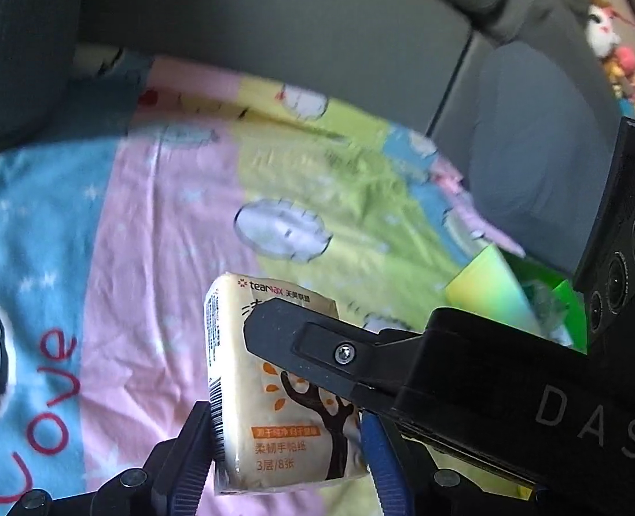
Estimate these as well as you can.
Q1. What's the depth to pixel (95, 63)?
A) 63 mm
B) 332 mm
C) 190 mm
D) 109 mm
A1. B) 332 mm

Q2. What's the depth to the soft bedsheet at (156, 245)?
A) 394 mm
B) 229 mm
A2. B) 229 mm

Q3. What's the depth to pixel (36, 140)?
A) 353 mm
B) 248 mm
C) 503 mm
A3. B) 248 mm

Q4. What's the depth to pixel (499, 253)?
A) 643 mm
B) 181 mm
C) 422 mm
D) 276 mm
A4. D) 276 mm

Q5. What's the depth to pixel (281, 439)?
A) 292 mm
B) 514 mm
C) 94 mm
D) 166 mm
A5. C) 94 mm

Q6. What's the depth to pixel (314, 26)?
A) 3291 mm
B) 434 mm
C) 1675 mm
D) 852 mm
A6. B) 434 mm

